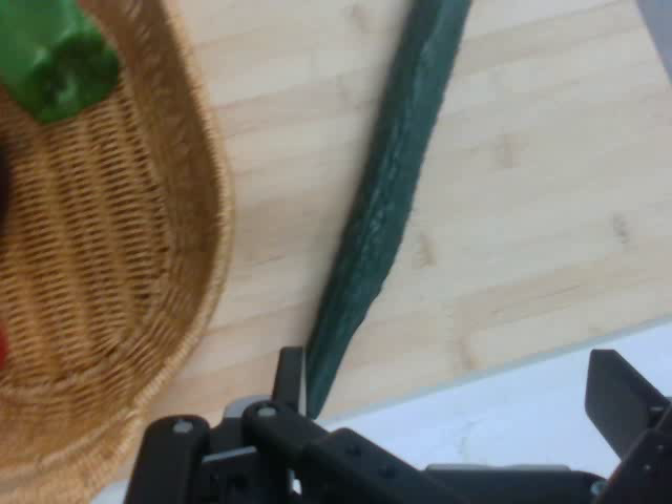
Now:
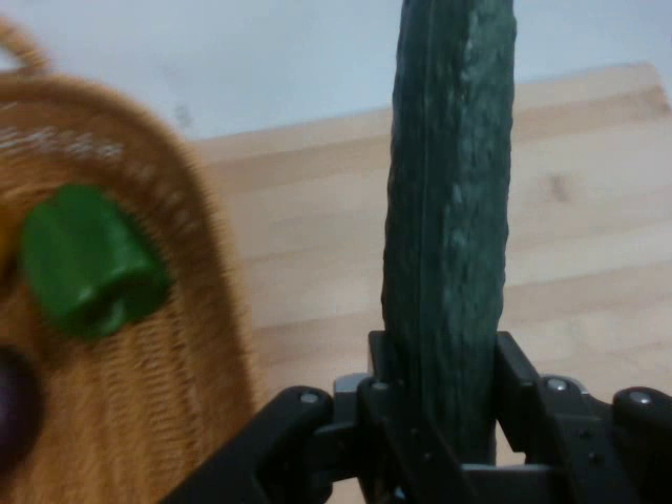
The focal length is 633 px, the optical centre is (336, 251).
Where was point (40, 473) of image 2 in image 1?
[14, 248]
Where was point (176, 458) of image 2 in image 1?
[142, 224]
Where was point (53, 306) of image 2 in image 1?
[8, 74]
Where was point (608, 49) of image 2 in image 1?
out of view
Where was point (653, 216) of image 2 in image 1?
out of view
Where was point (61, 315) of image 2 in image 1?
[17, 82]
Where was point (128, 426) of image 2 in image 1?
[94, 201]
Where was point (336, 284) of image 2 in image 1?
[276, 66]
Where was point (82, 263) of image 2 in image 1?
[31, 32]
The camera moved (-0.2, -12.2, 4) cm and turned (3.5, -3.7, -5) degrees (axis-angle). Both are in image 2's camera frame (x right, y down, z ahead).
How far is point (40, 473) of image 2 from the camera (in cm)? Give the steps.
In image 1: (14, 248)
Lens distortion: small
Corrected for the turn = (14, 248) rotated by (-3.5, 3.7, 5) degrees = (64, 261)
Parallax in y = 261 - 473 = -212 px
Pixels from centre = 261 - 251 = 10 px
Depth = (focal length * move down - pixels from centre * move ahead) / parallax = (633 * (-12.2) - 10 * 4) / (-212) = (-7722.6 - 40) / (-212) = -7762.6 / (-212) = 36.6 cm
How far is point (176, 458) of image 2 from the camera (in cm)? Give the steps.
In image 1: (142, 224)
Lens distortion: small
Corrected for the turn = (142, 224) rotated by (-3.5, 3.7, 5) degrees = (187, 248)
Parallax in y = 248 - 458 = -210 px
Pixels from centre = 248 - 251 = -3 px
Depth = (focal length * move down - pixels from centre * move ahead) / parallax = (633 * (-12.2) - (-3) * 4) / (-210) = (-7722.6 - (-12)) / (-210) = -7710.6 / (-210) = 36.7 cm
